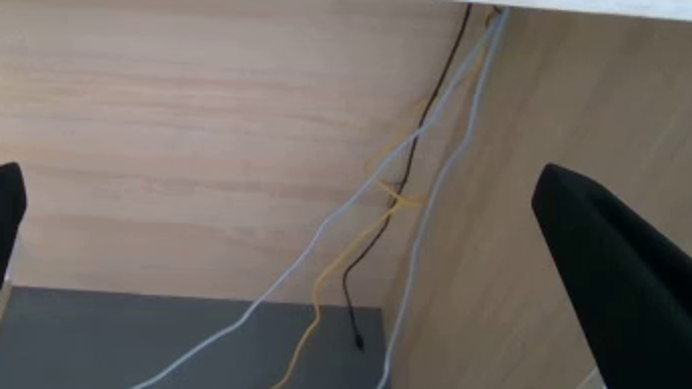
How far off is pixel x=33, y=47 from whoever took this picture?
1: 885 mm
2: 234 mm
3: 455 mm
1
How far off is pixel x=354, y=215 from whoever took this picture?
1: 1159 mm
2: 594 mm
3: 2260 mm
1
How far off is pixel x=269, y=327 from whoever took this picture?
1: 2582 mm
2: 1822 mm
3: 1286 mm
3
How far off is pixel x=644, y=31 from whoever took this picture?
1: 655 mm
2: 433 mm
1
